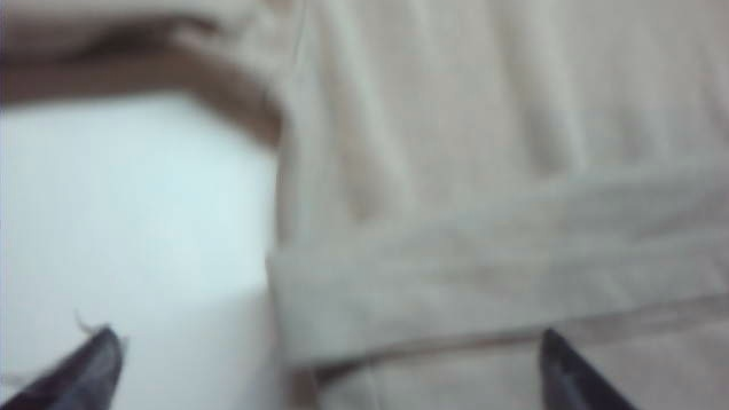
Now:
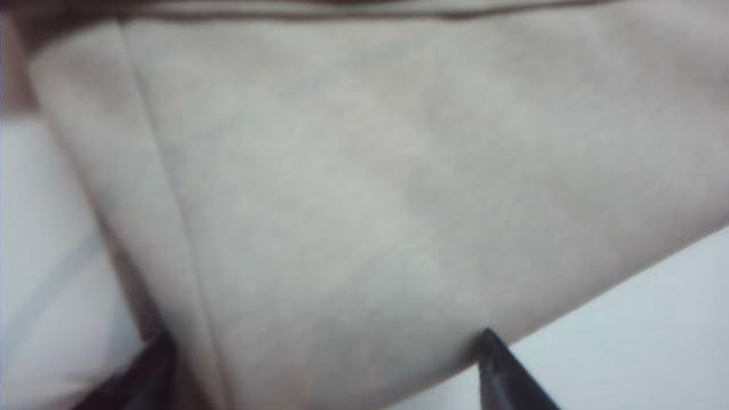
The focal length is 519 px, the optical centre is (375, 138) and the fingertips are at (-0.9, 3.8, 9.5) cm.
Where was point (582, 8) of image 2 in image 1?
[662, 328]
